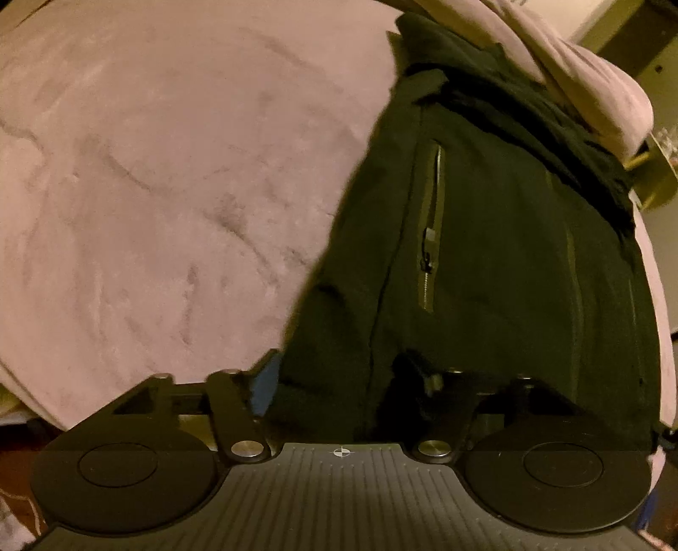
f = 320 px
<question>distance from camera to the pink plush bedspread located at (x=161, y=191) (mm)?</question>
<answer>Somewhere near 161 mm.</answer>
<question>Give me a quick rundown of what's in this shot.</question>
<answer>A dark zippered garment is laid out on a pinkish, bed-like surface, with a black gripper in the foreground.</answer>
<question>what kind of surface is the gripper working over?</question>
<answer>It's a soft, pinkish fabric surface that looks like a bed.</answer>
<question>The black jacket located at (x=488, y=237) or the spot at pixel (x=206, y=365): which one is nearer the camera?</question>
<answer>That would be the spot at pixel (x=206, y=365).</answer>
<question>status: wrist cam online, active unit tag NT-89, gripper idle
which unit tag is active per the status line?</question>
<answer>NT-89</answer>
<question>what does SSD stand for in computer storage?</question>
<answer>Solid-state drive</answer>
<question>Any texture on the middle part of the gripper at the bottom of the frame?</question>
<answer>Yes, it has fine parallel ridges.</answer>
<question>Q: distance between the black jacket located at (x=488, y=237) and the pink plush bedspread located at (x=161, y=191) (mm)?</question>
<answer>Around 223 mm, point to point.</answer>
